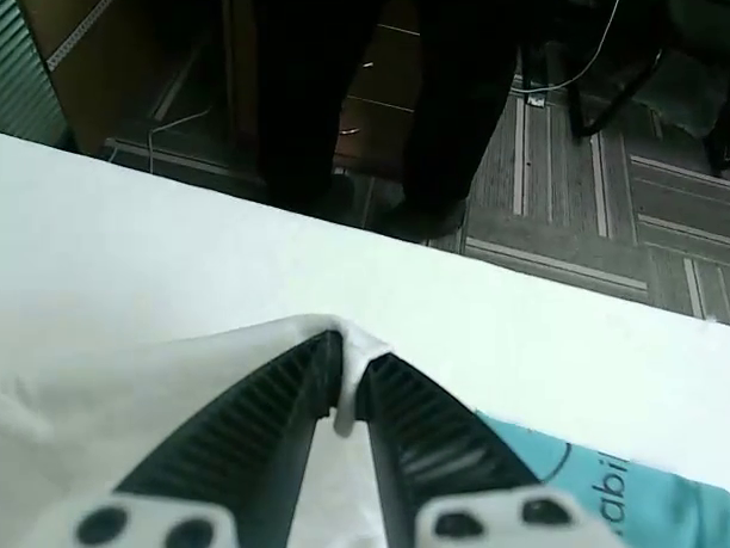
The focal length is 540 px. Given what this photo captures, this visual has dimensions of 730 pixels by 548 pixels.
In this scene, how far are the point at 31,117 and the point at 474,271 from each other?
96.8 centimetres

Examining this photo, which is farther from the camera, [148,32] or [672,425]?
[148,32]

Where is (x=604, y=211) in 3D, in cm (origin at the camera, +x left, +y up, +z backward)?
(-55.5, 14.4, -126.9)

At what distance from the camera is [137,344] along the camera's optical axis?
0.340 m

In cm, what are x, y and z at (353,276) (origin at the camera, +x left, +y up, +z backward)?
(0.8, -0.2, -38.7)

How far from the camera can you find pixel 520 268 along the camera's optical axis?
3.759 ft

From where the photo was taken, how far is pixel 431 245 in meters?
1.150

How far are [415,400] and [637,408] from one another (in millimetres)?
316

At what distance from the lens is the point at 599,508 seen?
12.06 inches

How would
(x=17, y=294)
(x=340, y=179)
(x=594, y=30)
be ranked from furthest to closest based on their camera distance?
1. (x=594, y=30)
2. (x=340, y=179)
3. (x=17, y=294)

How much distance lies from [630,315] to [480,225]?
796 millimetres

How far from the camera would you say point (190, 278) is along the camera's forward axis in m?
0.368

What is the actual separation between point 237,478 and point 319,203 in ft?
3.503

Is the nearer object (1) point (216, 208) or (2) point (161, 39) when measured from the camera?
(1) point (216, 208)

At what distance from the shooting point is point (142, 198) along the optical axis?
397 mm

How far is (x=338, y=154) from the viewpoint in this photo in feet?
3.960

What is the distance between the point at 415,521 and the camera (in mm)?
79

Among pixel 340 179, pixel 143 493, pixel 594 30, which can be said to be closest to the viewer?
pixel 143 493

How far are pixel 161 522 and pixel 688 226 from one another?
1.456 metres

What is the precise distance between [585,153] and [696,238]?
0.321m

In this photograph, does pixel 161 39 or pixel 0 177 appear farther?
pixel 161 39

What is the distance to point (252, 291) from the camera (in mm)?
370

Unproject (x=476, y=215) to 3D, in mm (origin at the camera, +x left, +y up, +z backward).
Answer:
(-247, 130, -1201)
